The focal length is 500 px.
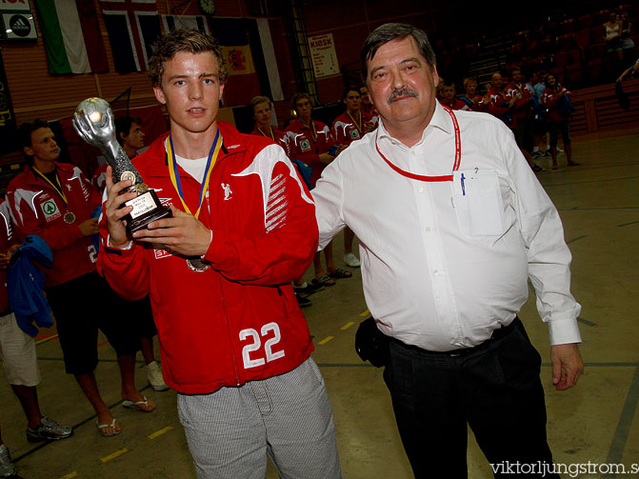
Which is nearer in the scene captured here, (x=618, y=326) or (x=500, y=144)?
(x=500, y=144)

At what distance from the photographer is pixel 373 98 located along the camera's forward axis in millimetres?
1809

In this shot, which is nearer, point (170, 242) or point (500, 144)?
point (170, 242)

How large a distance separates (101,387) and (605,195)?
21.5ft

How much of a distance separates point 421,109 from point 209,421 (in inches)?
48.9

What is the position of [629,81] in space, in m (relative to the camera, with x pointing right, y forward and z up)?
(8.09, 13.05, 4.12)

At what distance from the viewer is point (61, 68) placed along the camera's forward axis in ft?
38.6

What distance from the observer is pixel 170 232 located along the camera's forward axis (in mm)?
1328

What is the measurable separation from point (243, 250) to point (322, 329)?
124 inches

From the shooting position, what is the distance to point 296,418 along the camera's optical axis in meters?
1.63

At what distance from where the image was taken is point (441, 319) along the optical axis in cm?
166

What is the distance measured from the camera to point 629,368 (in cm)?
293

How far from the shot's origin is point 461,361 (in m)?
1.69

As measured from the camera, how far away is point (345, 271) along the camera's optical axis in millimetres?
5888

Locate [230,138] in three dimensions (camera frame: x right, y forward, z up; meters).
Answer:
(-0.30, 1.70, 0.34)

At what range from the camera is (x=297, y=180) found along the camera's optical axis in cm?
168

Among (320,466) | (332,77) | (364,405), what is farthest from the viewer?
(332,77)

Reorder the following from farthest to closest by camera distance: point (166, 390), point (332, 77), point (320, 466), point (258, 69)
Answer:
point (332, 77), point (258, 69), point (166, 390), point (320, 466)

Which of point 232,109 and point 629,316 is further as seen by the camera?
point 232,109

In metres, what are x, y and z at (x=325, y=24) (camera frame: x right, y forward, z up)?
(0.23, 19.77, 8.51)

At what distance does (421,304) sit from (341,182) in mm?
555

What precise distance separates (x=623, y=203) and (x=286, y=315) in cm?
602

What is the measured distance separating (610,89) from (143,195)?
604 inches
